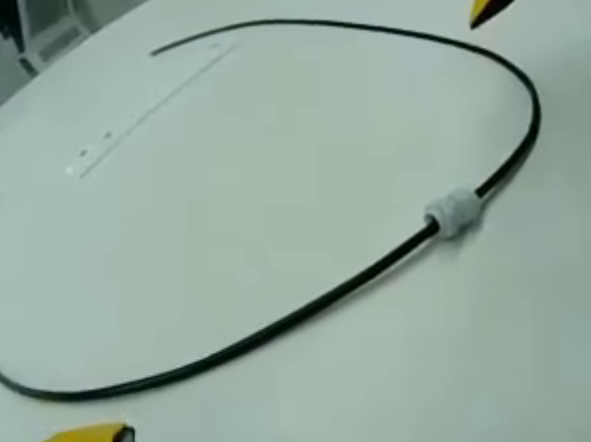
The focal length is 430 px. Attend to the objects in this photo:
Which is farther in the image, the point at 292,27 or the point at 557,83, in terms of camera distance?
the point at 292,27

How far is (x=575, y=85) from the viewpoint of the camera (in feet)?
1.00

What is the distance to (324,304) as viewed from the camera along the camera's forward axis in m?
0.22

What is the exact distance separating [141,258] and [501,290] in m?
0.23

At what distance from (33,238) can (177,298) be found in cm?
20.5

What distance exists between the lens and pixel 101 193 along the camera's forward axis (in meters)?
0.36

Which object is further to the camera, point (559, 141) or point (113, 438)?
point (559, 141)

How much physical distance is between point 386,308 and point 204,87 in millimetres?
345

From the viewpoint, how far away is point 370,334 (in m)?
0.20

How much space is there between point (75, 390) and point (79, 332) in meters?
0.04

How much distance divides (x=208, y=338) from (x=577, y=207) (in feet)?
0.76

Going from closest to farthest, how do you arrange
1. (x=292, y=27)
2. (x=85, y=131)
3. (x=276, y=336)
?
(x=276, y=336), (x=85, y=131), (x=292, y=27)

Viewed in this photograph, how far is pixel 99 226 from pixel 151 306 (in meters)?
0.12

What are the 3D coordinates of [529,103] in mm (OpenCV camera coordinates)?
(188, -100, 301)

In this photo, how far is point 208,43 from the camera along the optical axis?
22.14 inches

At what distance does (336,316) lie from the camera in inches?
8.40

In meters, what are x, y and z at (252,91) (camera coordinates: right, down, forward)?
(-0.046, -0.129, 0.412)

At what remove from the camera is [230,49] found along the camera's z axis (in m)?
0.52

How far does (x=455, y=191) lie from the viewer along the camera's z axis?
0.757 ft

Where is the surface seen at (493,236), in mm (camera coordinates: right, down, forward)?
(112, 8, 222)

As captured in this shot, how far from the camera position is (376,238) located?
0.795 feet

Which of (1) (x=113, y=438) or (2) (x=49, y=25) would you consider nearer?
(1) (x=113, y=438)

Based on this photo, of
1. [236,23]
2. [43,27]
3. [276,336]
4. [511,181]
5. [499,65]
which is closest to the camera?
[276,336]
